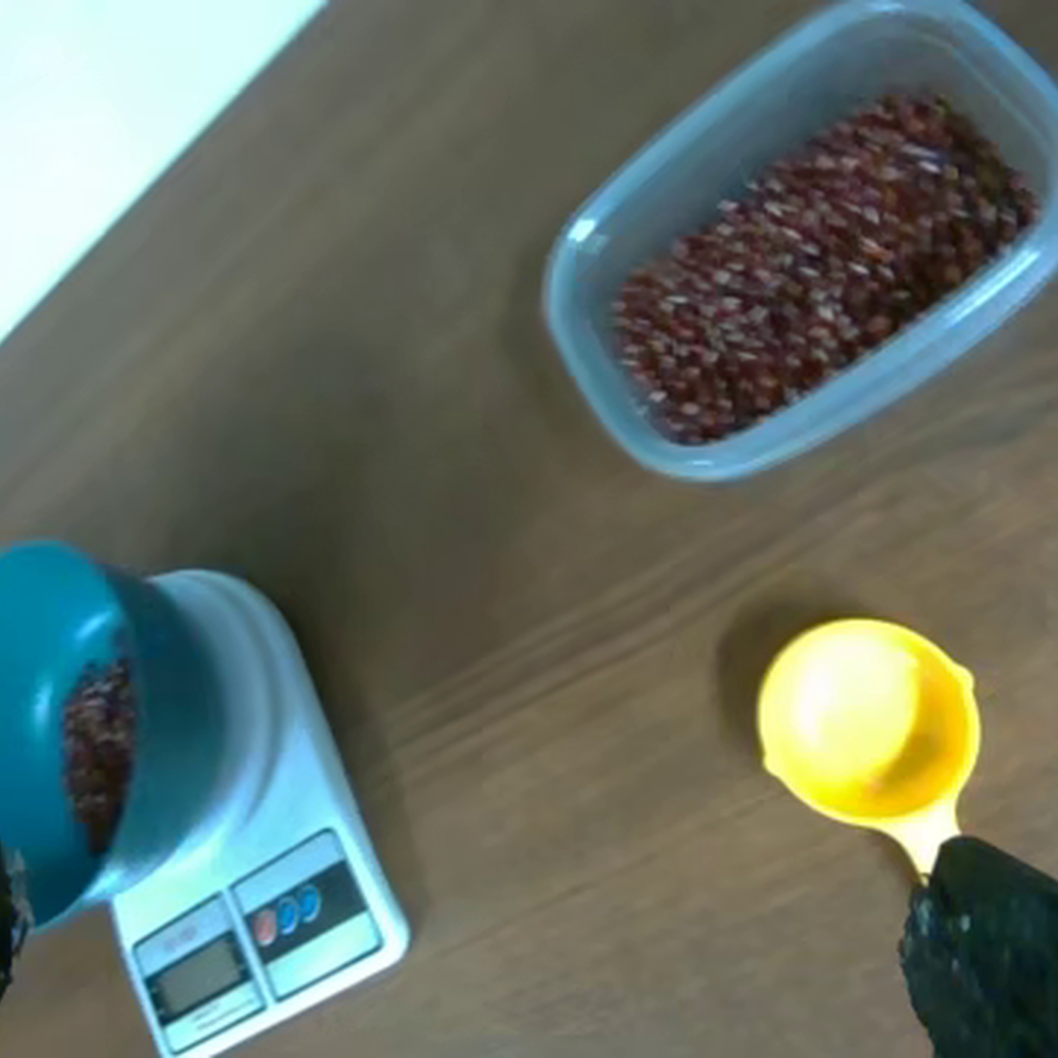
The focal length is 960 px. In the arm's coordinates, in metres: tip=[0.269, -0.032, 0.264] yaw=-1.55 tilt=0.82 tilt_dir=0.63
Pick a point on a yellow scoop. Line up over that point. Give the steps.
Yellow scoop: at (865, 706)
Where the gripper would land: (887, 784)
Error right in the picture ≈ -0.004 m
Error up in the picture ≈ 0.025 m
Picture right, in the arm's axes = (cos(yaw), sin(yaw)) = (cos(-1.55), sin(-1.55)) = (0.021, -1.000)
Picture up, in the arm's axes = (-sin(yaw), cos(yaw)) = (1.000, 0.021)
Move = error right · picture right + error up · picture up = -0.004 · (0.021, -1.000) + 0.025 · (1.000, 0.021) = (0.025, 0.005) m
Target = tip + move = (0.269, -0.032) + (0.025, 0.005) = (0.294, -0.027) m
Distance to move = √(0.025² + 0.005²) = 0.025 m
Already lined up (within 0.02 m)? 0.025 ≥ 0.02, so no
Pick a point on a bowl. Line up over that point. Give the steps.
Bowl: at (883, 45)
Where the gripper would land: (887, 784)
Error right in the picture ≈ 0.025 m
Error up in the picture ≈ 0.235 m
Picture right, in the arm's axes = (cos(yaw), sin(yaw)) = (cos(-1.55), sin(-1.55)) = (0.021, -1.000)
Picture up, in the arm's axes = (-sin(yaw), cos(yaw)) = (1.000, 0.021)
Move = error right · picture right + error up · picture up = 0.025 · (0.021, -1.000) + 0.235 · (1.000, 0.021) = (0.236, -0.020) m
Target = tip + move = (0.269, -0.032) + (0.236, -0.020) = (0.505, -0.052) m
Distance to move = √(0.236² + (-0.020)²) = 0.237 m
Already lined up (within 0.02 m)? 0.237 ≥ 0.02, so no
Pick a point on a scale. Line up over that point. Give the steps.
Scale: at (263, 924)
Where the gripper would land: (887, 784)
Error right in the picture ≈ -0.267 m
Error up in the picture ≈ -0.070 m
Picture right, in the arm's axes = (cos(yaw), sin(yaw)) = (cos(-1.55), sin(-1.55)) = (0.021, -1.000)
Picture up, in the arm's axes = (-sin(yaw), cos(yaw)) = (1.000, 0.021)
Move = error right · picture right + error up · picture up = -0.267 · (0.021, -1.000) + (-0.070) · (1.000, 0.021) = (-0.076, 0.266) m
Target = tip + move = (0.269, -0.032) + (-0.076, 0.266) = (0.193, 0.234) m
Distance to move = √((-0.076)² + 0.266²) = 0.277 m
Already lined up (within 0.02 m)? 0.277 ≥ 0.02, so no
